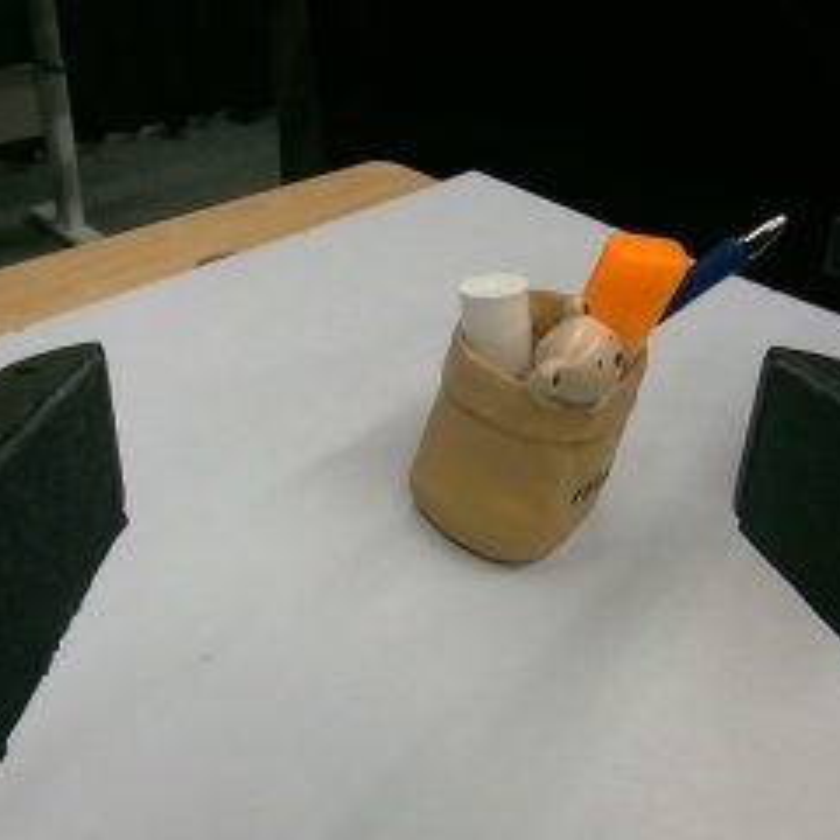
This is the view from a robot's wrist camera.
| measured distance the white cylinder at pixel (495, 292) to the orange highlighter at pixel (645, 260) | 2 in |
| Distance (the blue pen at pixel (733, 253), the small tan pouch at pixel (512, 467)) | 4 in |
| the white cylinder width | 1 in |
| measured depth of the blue pen | 10 in |
